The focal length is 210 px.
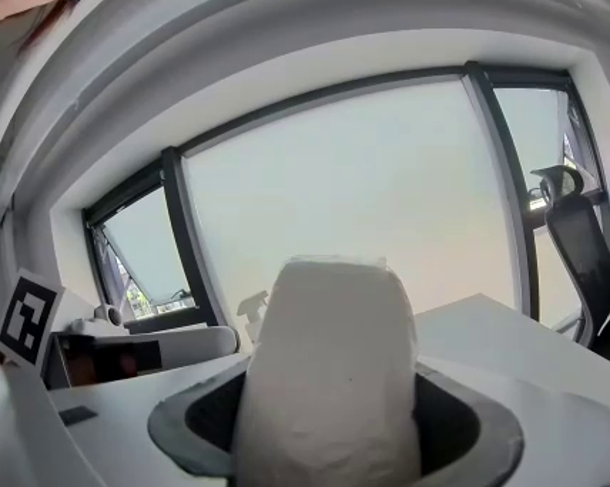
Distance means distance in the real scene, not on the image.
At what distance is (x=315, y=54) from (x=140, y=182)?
1.116 m

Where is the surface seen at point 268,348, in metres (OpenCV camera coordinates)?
(-0.015, 0.042, 0.082)

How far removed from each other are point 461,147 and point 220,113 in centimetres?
116.6

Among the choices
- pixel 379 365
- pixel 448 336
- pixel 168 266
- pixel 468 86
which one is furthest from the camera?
pixel 168 266

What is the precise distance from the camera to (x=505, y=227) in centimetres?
84.3

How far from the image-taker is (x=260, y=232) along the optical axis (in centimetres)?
106.6

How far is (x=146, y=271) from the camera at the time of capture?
1392mm

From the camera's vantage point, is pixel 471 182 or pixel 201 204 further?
pixel 201 204

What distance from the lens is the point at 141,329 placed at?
116.5 centimetres

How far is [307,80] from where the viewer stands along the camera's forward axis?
82.3 centimetres

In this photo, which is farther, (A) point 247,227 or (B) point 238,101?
(A) point 247,227

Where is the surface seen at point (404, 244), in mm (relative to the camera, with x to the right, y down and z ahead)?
(466, 0, 952)

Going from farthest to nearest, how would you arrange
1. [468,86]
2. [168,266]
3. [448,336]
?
1. [168,266]
2. [468,86]
3. [448,336]

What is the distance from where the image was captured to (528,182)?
818mm

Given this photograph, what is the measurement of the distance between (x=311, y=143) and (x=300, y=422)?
42.55 inches

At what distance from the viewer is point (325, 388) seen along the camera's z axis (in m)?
0.071

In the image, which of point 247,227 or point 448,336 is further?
point 247,227

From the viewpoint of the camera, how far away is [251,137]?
104.3 cm

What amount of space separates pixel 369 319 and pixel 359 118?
1100mm

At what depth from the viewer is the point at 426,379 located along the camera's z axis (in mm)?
68

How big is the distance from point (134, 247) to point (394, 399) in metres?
1.752

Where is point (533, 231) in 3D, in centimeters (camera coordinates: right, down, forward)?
(111.6, -7.7, 72.2)

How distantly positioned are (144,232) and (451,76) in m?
1.983
